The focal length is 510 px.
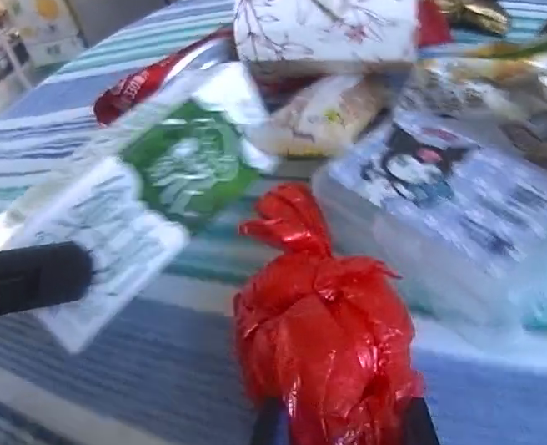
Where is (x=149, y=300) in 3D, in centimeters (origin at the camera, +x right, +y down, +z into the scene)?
(-5.6, 3.4, 22.3)

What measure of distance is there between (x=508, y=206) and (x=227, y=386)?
11.9 cm

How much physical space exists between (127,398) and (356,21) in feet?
0.588

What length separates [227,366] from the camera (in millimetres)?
188

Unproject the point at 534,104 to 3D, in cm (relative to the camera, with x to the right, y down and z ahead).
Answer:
(9.5, -4.6, 17.0)

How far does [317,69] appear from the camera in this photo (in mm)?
219

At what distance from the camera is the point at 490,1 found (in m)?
0.287

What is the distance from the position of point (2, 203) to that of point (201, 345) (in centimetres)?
22.2

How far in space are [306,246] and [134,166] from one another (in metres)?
0.067

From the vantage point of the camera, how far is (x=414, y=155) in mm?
188

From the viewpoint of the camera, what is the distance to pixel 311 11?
20.5 cm

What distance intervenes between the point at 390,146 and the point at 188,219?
8.3 cm

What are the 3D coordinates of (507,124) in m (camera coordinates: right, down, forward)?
(0.089, -0.040, 0.181)

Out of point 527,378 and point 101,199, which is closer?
point 527,378

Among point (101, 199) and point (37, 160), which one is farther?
point (37, 160)

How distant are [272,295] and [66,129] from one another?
0.293 metres

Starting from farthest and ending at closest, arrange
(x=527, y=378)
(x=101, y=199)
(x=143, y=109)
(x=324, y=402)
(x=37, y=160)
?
(x=37, y=160), (x=143, y=109), (x=101, y=199), (x=527, y=378), (x=324, y=402)

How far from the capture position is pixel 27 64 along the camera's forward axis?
178.2 cm

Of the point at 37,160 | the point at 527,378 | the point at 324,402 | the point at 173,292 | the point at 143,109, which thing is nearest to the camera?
the point at 324,402

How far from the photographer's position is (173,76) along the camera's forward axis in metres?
0.209

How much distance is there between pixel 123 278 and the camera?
7.14 inches

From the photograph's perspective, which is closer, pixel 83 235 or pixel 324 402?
pixel 324 402

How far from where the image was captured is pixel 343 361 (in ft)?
0.394
